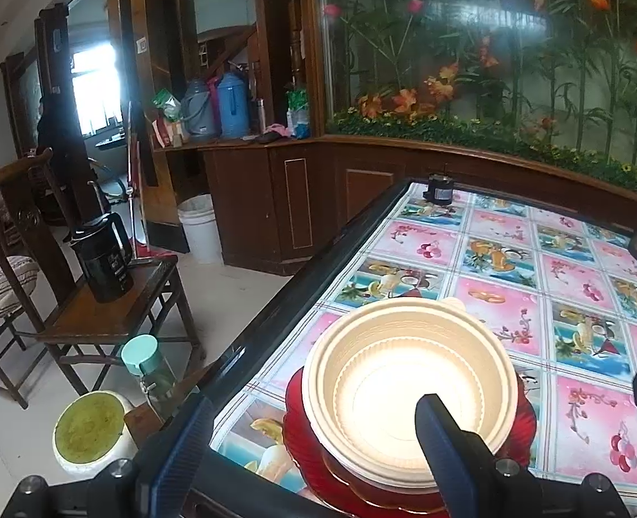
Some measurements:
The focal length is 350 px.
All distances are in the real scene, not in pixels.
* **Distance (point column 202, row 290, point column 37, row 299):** 1254 mm
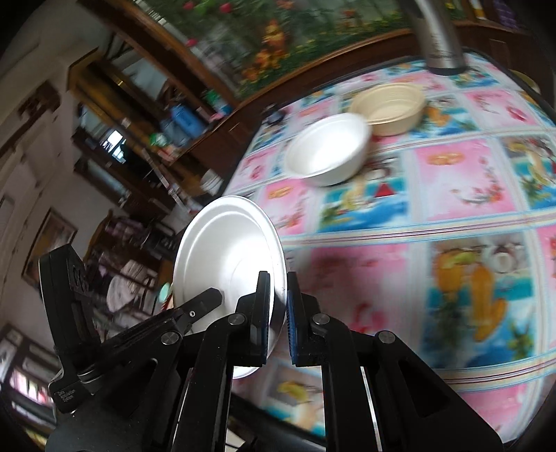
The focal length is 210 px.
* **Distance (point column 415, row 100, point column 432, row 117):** 43 mm
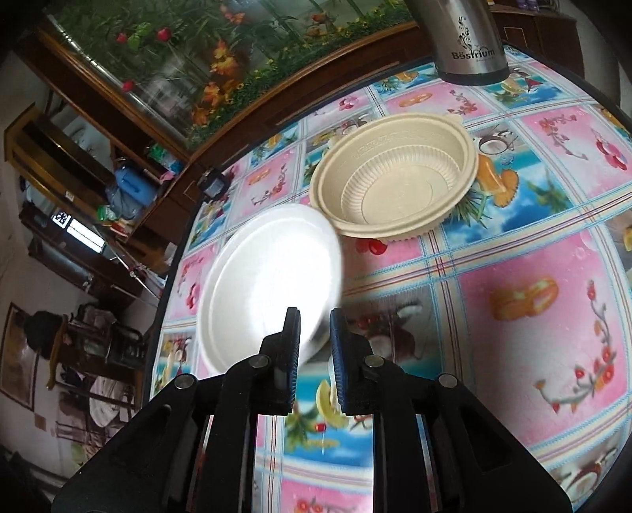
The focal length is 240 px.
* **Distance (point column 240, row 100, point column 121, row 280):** 3178 mm
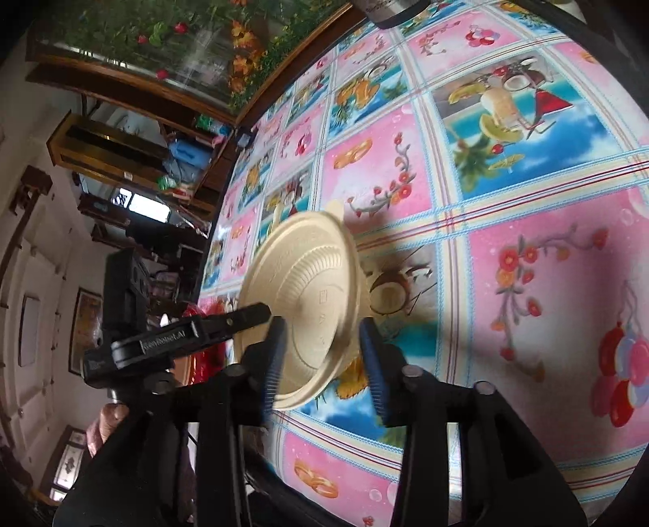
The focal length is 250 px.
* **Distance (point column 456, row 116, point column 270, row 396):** 218 mm
